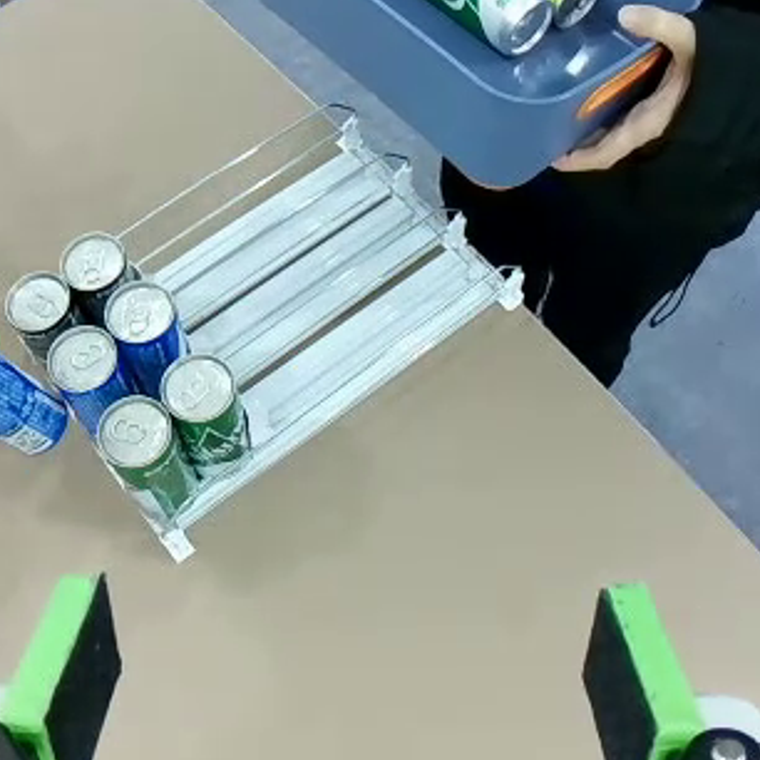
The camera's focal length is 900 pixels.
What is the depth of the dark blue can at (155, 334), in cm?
63.5
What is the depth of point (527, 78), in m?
0.58
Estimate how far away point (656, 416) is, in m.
1.72
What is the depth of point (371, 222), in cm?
82.8
